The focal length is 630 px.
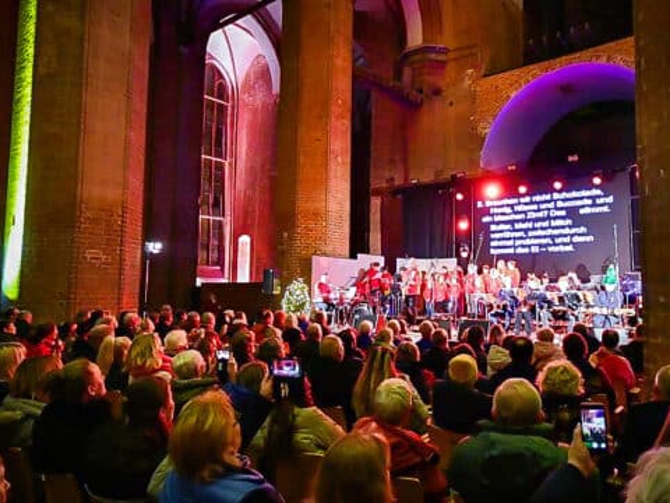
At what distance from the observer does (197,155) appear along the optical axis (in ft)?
63.0

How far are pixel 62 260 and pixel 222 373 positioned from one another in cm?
641

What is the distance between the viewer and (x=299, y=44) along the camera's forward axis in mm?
15119

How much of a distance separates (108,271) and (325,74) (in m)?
7.06

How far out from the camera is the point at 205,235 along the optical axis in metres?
21.7

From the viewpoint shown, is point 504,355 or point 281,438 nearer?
point 281,438

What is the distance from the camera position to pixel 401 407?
9.31 ft

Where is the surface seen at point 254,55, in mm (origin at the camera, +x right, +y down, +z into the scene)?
(-2839, -7013, 22691)

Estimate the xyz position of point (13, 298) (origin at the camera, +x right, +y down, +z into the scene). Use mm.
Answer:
(-5491, 802, 11169)

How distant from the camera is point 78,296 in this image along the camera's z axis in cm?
1044

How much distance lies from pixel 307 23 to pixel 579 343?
12470mm

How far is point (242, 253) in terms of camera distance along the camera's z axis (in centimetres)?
2185

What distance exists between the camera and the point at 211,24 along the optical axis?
19608 millimetres

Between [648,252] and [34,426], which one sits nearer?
[34,426]

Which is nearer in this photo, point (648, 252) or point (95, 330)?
point (648, 252)

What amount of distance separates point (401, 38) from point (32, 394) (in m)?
18.4

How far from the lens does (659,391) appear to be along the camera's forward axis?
3.08 m

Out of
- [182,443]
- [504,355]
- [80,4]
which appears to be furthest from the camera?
[80,4]

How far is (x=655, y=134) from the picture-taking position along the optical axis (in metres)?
4.80

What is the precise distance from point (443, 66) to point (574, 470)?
17495 millimetres

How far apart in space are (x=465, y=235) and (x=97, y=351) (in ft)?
42.0

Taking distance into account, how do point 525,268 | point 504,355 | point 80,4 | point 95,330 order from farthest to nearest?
point 525,268
point 80,4
point 95,330
point 504,355

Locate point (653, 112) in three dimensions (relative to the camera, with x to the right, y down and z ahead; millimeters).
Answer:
(2543, -1108, 4838)
